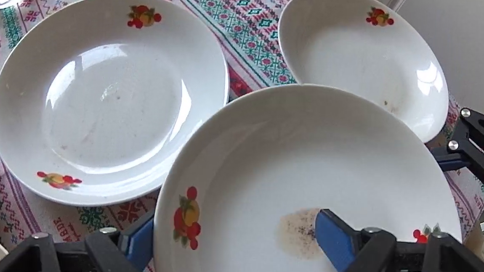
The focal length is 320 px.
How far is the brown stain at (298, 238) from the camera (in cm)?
17.3
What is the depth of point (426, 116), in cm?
25.9
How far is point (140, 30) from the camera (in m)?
0.250
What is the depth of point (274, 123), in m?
0.168
